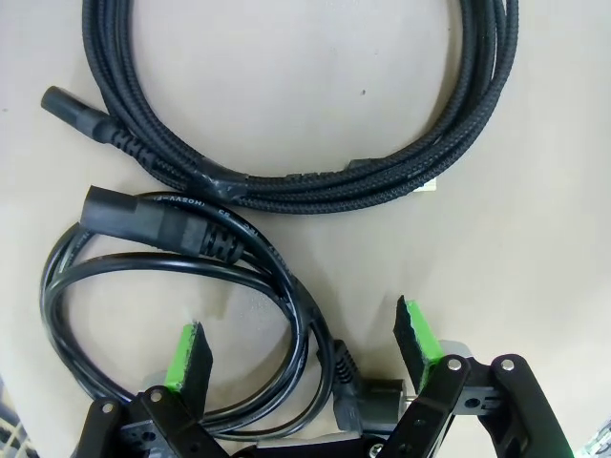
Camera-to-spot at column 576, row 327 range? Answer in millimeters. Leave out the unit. 171
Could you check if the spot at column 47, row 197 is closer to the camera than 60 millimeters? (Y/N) N.
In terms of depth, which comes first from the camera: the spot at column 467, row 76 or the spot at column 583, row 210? spot at column 467, row 76
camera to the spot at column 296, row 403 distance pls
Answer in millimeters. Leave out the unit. 182
